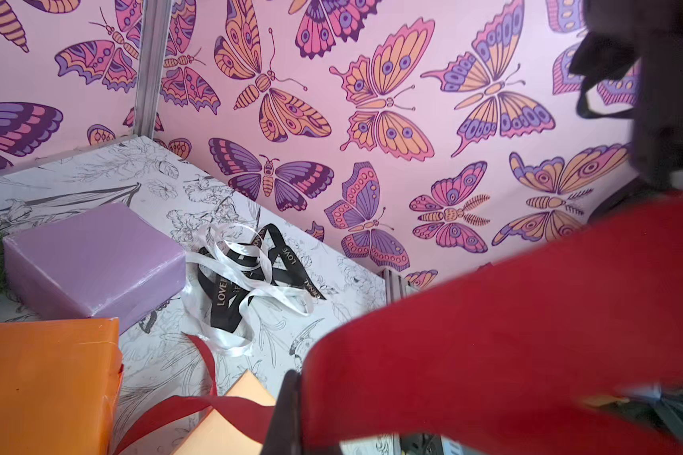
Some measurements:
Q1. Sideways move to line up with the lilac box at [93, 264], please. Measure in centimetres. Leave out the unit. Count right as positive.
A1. -23.2

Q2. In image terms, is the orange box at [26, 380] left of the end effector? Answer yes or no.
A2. Yes

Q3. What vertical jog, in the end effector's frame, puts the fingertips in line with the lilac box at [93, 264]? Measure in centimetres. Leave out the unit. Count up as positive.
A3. -7.5

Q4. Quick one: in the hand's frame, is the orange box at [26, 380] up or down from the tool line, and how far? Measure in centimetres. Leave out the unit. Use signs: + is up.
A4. -10.2

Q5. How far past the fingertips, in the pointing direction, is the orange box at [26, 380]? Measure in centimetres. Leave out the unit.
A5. 7.5

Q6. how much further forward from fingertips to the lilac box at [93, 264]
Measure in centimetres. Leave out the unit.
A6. 19.0

